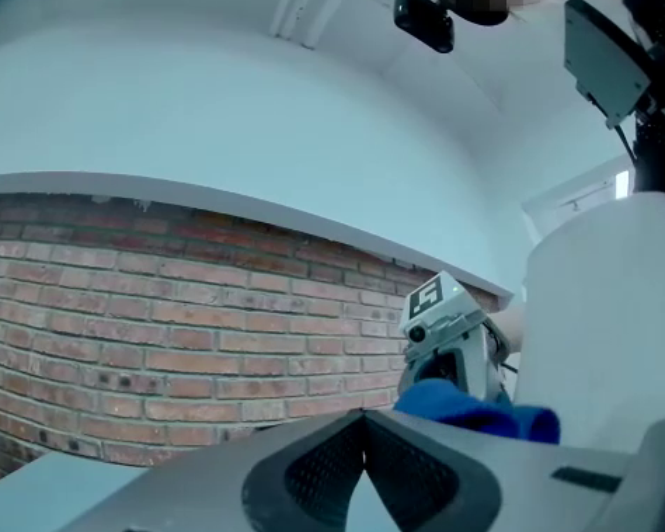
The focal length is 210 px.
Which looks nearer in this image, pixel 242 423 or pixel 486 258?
pixel 242 423

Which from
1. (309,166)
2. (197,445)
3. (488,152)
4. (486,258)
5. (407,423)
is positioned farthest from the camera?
(488,152)

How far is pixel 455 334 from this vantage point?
183 millimetres

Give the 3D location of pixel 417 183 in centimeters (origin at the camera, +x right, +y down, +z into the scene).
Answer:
(39.2, -40.8, 95.1)

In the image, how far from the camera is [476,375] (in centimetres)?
12.5

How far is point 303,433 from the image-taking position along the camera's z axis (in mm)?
72

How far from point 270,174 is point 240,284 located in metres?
0.315

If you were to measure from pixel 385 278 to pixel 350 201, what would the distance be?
325 mm

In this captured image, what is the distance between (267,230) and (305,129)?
402mm

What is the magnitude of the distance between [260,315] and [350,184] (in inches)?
20.10

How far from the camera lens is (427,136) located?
1.271 metres

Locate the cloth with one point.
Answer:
(476, 410)

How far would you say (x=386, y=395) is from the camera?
24.72 inches

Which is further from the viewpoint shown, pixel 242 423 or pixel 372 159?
pixel 372 159

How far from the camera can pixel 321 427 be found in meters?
0.077

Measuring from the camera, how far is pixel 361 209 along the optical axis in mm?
699

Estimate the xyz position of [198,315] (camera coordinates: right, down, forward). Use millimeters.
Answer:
(-349, 115, 501)

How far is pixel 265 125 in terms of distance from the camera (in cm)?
65.8
